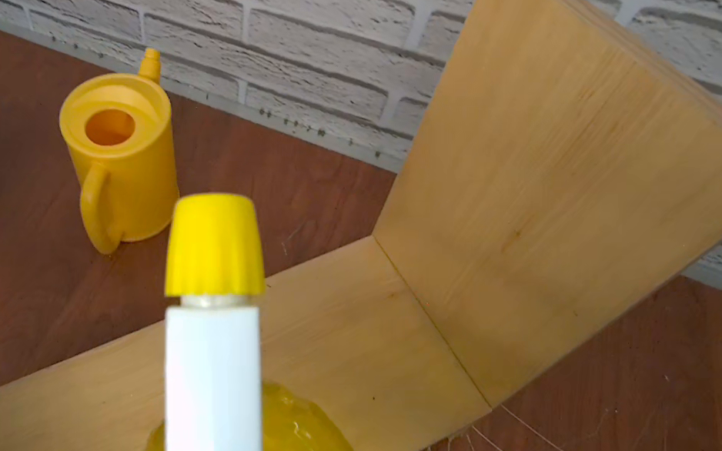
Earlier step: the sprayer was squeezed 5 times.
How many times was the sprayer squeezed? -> 5 times
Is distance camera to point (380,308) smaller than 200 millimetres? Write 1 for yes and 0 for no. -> 0
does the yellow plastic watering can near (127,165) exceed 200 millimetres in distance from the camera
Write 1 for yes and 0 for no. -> 1
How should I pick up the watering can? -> Grip it by its handle
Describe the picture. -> A yellow watering can stands on a reddish-brown wooden surface near light wooden boards and a brick-patterned wall, with a white object with a yellow tip close to the camera.
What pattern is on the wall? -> Whitish brick pattern
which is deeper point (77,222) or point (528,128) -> Point (77,222)
